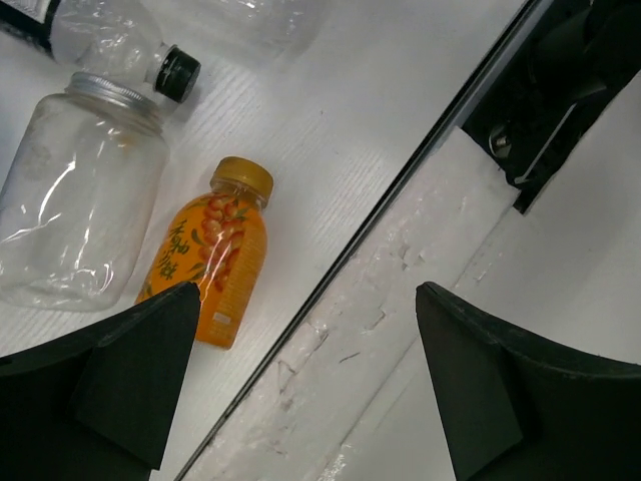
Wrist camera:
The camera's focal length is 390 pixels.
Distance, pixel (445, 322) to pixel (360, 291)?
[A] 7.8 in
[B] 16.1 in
[A] 7.8 in
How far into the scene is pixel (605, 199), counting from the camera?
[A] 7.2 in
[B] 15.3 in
[B] 15.3 in
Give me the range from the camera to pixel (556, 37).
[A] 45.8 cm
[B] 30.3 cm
[B] 30.3 cm
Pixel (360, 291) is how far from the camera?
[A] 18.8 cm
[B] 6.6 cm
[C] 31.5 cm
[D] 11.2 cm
[C] 31.5 cm
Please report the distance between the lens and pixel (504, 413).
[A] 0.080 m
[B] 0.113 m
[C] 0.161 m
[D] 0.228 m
[A] 0.080 m
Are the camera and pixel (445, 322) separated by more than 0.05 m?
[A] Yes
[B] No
[A] Yes
